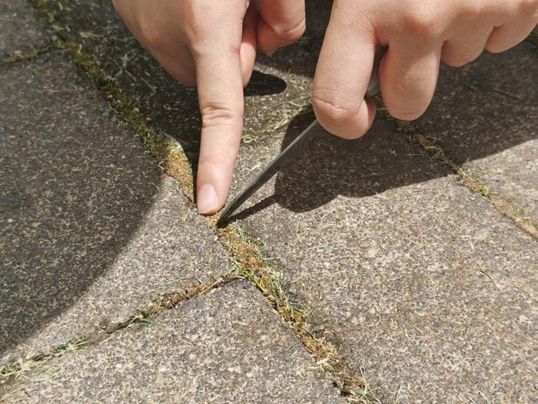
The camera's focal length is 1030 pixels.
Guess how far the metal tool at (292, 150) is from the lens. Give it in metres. 0.393 metres
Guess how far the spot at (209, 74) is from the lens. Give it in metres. 0.410 metres
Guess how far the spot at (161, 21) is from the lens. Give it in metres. 0.419 metres
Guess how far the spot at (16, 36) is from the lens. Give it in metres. 0.479 metres
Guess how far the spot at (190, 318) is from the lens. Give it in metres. 0.364 metres
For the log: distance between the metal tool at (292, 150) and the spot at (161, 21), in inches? 3.1 inches
